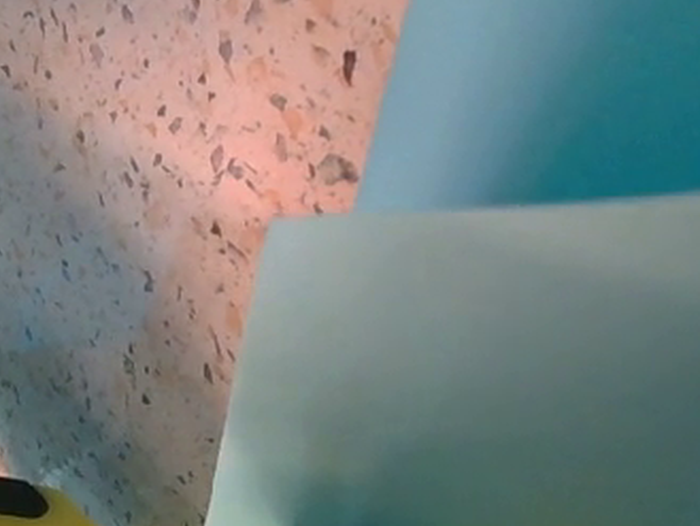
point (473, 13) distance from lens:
0.081 m
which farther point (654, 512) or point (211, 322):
point (211, 322)
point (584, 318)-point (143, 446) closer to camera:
point (584, 318)
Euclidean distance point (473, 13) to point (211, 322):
0.059 m
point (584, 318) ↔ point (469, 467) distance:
0.019 m
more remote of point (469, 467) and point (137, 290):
point (137, 290)
